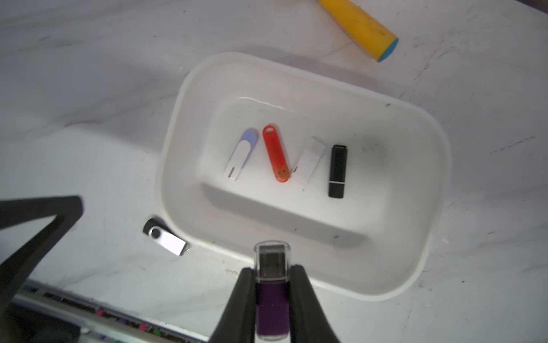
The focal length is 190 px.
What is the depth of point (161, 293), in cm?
23.7
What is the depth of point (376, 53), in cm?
20.7
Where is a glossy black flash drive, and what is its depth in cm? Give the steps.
Location: (339, 150)
Endpoints: (335, 197), (340, 145)
Apparent span = √((340 − 335)² + (197 − 145)²) = 52 px
Physical span ≈ 5.7 cm
Distance from the camera = focal length × physical span ÷ apparent span = 190 × 5.7 ÷ 52 = 20.8 cm
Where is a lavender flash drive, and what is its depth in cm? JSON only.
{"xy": [271, 250], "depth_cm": 8.7}
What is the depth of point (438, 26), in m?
0.228
